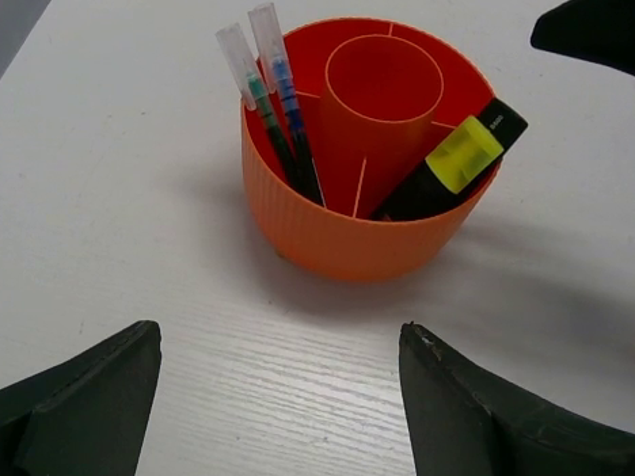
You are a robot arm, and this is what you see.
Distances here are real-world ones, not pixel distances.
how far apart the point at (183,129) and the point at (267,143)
Approx. 4.7 inches.
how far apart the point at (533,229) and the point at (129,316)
Approx. 11.3 inches.
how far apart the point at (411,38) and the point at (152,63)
Approx. 8.4 inches.
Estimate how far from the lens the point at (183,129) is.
Approx. 15.8 inches.
